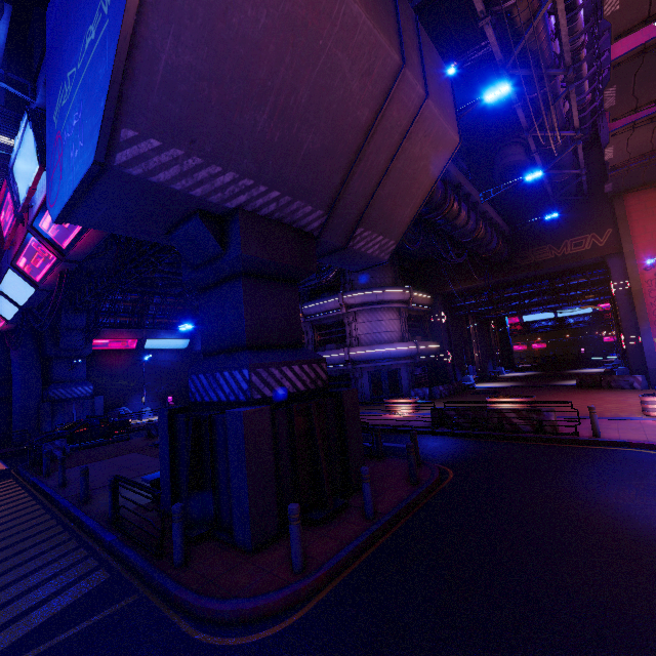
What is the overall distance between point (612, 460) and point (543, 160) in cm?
2033

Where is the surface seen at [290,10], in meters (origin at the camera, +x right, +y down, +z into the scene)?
(-0.71, -6.00, 6.20)

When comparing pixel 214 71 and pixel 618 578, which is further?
pixel 214 71

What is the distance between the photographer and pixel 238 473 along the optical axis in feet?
21.8

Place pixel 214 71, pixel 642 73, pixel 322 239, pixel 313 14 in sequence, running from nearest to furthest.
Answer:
pixel 214 71 → pixel 313 14 → pixel 322 239 → pixel 642 73

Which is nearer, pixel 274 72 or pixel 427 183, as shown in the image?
pixel 274 72

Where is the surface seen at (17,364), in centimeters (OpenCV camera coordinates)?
(-2263, 266, 2394)

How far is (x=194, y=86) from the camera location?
19.7 feet

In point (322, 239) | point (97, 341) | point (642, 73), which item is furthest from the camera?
point (97, 341)

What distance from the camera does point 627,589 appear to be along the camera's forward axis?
474cm

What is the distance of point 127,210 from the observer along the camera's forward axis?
7.54 metres

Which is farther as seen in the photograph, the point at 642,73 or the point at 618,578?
the point at 642,73

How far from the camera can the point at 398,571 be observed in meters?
5.66

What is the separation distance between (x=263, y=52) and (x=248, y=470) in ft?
26.8

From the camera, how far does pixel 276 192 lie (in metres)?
8.35

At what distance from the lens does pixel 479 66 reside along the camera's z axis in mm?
18219

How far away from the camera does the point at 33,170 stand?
952 centimetres

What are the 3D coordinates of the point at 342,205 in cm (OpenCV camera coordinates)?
(46, -375, 1005)

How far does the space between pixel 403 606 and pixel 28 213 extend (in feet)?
52.1

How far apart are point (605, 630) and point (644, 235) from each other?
25.3 metres

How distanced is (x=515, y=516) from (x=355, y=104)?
1032 cm

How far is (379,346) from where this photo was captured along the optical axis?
1026 inches

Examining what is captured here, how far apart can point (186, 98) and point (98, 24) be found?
175 centimetres
